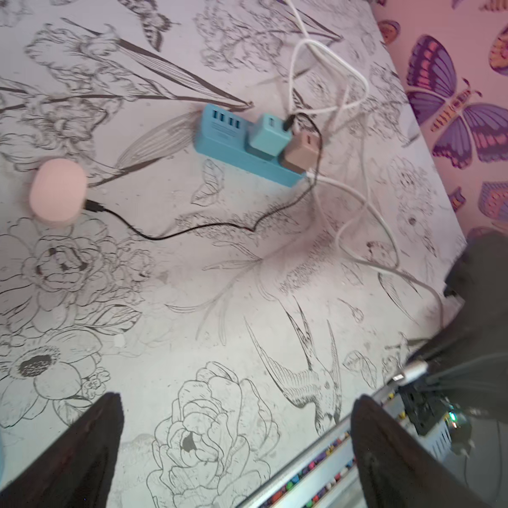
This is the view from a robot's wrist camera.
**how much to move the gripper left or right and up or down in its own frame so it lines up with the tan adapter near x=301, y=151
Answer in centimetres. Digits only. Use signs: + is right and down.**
[+7.7, -2.9]

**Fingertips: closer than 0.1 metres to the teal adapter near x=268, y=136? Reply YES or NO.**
NO

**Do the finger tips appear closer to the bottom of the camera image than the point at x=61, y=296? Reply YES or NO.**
YES

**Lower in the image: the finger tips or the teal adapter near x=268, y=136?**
the finger tips

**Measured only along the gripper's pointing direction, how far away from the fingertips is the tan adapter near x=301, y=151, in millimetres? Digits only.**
304

